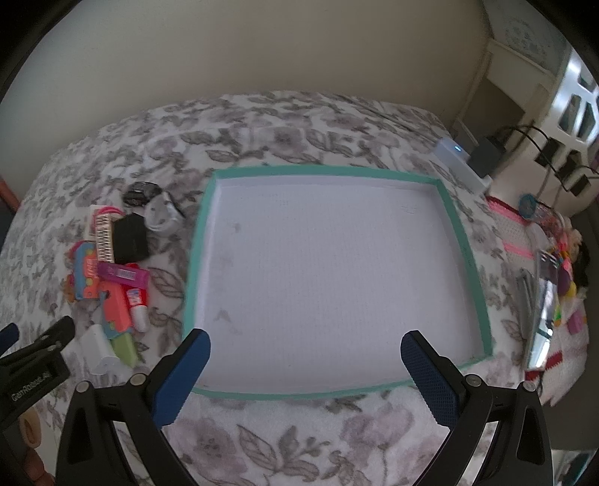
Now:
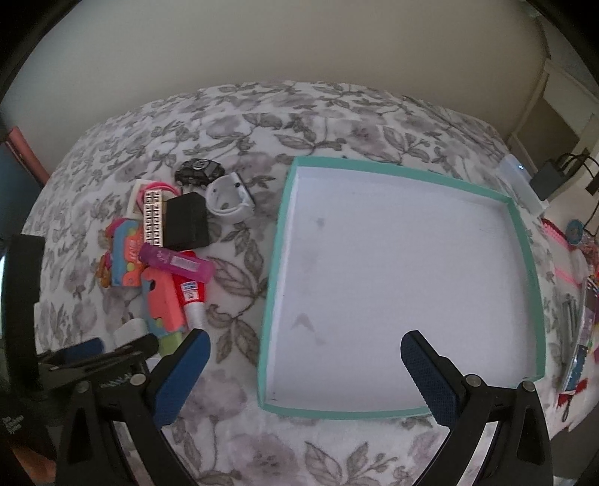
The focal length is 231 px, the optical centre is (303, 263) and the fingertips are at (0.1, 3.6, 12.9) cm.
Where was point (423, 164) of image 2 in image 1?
[345, 159]
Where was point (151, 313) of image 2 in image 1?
[106, 318]
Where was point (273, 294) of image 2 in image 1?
[192, 294]
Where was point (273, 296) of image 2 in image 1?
[194, 295]
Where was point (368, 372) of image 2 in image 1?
[283, 357]
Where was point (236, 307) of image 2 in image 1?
[170, 307]
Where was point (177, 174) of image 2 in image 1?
[124, 197]
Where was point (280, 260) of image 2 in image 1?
[199, 264]
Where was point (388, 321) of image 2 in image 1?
[300, 309]
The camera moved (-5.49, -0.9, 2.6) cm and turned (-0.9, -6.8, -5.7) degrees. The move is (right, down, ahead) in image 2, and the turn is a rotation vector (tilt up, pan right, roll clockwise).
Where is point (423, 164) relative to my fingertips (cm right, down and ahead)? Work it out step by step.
Same point in image 1: (345, 159)
Lens distortion: too large to triangulate
Depth by eye ≈ 26.1 cm
Right of the camera ≈ 16.3 cm
Down from the camera ≈ -13.4 cm
From the fingertips = (right, down, depth) − fingertips = (16.3, -13.4, 26.1) − (0.1, 3.6, 12.9) = (16.2, -17.0, 13.2) cm
Would the fingertips close on that exact spot? no
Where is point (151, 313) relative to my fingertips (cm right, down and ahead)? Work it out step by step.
Same point in image 1: (106, 318)
Lens distortion: too large to triangulate
Depth by eye ≈ 17.3 cm
Right of the camera ≈ -13.8 cm
Down from the camera ≈ 4.6 cm
From the fingertips = (right, down, depth) − fingertips = (-13.8, 4.6, 17.3) − (0.1, 3.6, 12.9) = (-13.9, 1.0, 4.4) cm
Would the fingertips close on that exact spot? no
